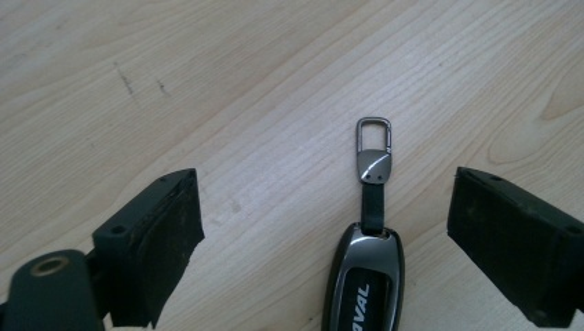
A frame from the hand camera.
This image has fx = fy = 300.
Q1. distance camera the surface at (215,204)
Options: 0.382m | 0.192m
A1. 0.192m

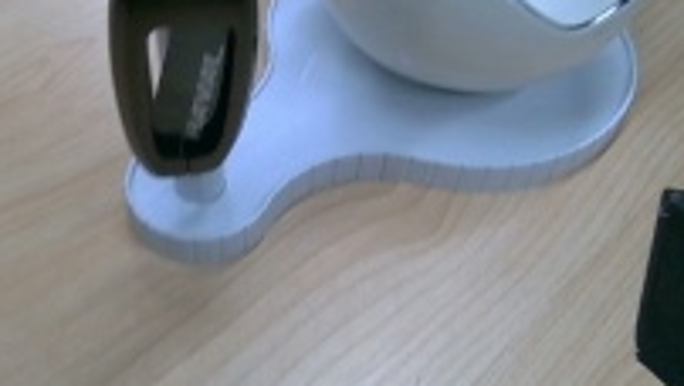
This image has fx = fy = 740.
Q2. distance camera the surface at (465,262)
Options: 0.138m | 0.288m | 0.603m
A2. 0.288m

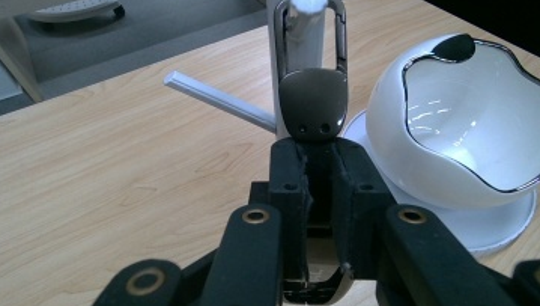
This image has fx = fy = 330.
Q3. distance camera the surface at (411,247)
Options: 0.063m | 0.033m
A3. 0.063m

